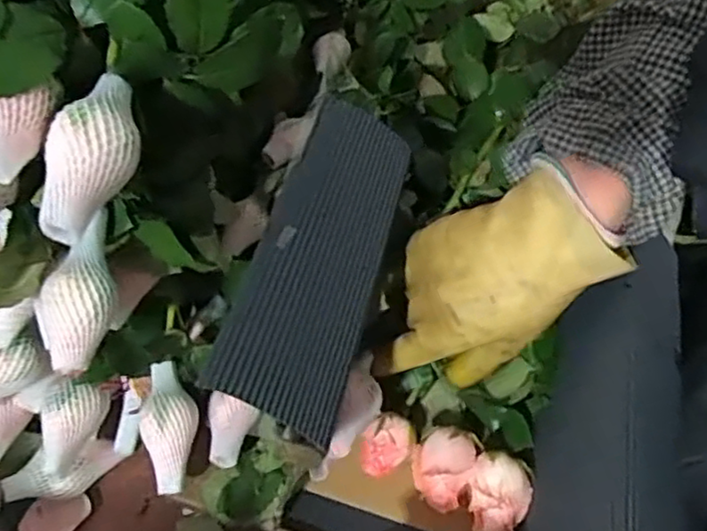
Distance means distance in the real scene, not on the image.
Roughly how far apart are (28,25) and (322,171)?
165mm

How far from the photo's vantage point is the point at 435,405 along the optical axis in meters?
0.48

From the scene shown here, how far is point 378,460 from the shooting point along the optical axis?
423mm

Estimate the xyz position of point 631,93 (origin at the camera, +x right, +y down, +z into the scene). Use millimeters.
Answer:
(146, -90, 338)

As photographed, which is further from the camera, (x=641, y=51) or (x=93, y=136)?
(x=641, y=51)

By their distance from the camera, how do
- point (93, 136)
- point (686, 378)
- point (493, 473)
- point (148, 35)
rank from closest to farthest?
point (93, 136) < point (148, 35) < point (686, 378) < point (493, 473)

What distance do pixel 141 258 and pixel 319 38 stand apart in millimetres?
313

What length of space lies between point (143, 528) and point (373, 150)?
297 millimetres

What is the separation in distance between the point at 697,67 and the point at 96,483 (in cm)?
43.2

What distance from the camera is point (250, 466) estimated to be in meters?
0.43

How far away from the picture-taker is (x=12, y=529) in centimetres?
43.1

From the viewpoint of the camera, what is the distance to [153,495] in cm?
45.2

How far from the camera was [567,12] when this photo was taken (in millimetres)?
801

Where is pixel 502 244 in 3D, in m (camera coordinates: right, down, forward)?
(0.083, -0.012, 0.361)

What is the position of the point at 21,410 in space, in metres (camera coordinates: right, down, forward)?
(-0.213, 0.093, 0.415)

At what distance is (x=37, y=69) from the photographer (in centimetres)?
27.0

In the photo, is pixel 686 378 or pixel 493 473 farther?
pixel 493 473

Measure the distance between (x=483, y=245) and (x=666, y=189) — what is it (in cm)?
9.7

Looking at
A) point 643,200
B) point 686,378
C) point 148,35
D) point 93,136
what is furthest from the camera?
point 686,378

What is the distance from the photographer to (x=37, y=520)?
42.6cm

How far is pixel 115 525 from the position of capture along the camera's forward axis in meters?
0.44

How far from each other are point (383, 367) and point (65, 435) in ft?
0.67

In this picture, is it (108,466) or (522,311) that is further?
(108,466)
